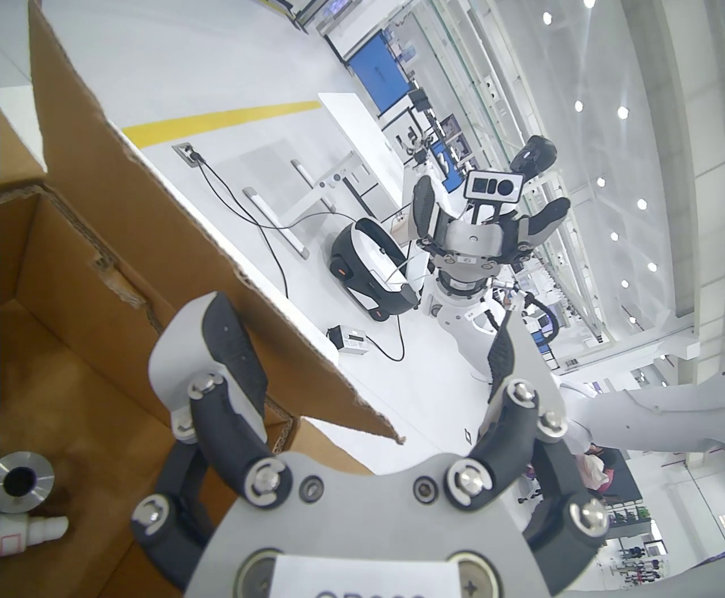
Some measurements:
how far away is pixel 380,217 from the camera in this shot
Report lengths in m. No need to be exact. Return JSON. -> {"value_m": 2.98}
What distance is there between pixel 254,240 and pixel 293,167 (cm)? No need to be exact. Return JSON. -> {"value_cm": 98}
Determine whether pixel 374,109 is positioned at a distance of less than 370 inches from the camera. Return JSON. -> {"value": true}
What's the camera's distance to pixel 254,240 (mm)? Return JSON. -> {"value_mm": 1352}
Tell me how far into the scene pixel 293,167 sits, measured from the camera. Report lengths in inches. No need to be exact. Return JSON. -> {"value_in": 80}
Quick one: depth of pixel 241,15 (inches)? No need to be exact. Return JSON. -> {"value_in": 98}
